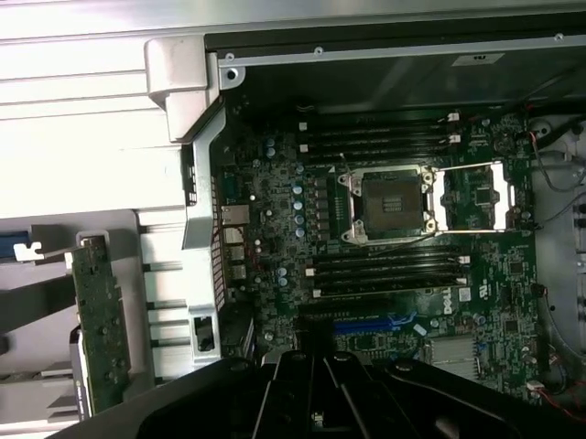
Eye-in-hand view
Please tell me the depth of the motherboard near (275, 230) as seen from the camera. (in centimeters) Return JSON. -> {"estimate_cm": 35.1}
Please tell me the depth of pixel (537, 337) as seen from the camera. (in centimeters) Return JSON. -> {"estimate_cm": 35.7}
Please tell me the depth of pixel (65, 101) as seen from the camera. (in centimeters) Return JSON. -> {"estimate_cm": 36.4}
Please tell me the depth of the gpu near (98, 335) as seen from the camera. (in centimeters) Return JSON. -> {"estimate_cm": 30.6}
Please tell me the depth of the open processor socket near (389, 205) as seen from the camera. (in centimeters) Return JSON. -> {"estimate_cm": 34.9}
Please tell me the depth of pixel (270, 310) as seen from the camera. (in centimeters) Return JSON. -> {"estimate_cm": 35.3}
